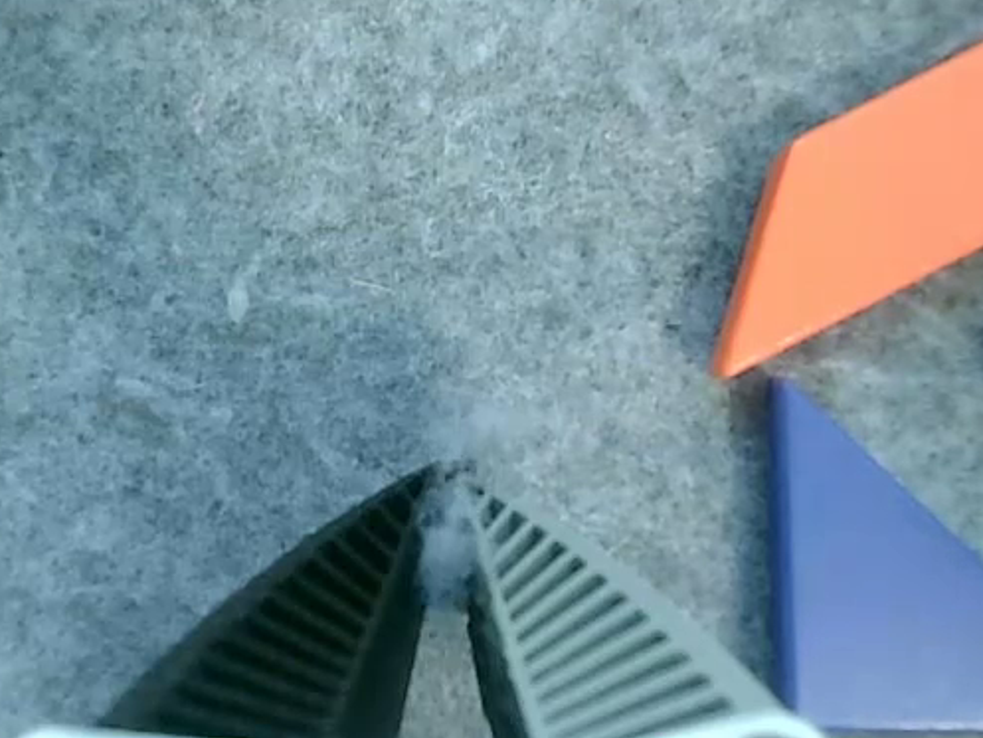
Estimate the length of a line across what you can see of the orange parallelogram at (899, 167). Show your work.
Actual size ≈ 2.4 cm
Edges: (866, 103), (949, 263)
Size in the image = √((949 - 866)² + (263 - 103)²) = 180 px
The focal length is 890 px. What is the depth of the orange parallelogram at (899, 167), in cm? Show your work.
Depth = focal length · actual size / size in the image = 890 · 2.4 / 180 = 11.9 cm
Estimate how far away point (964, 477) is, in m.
0.13
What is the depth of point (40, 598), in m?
0.14
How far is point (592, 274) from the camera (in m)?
0.13
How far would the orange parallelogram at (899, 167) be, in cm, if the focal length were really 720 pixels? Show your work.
Depth = focal length · actual size / size in the image = 720 · 2.4 / 180 = 9.6 cm
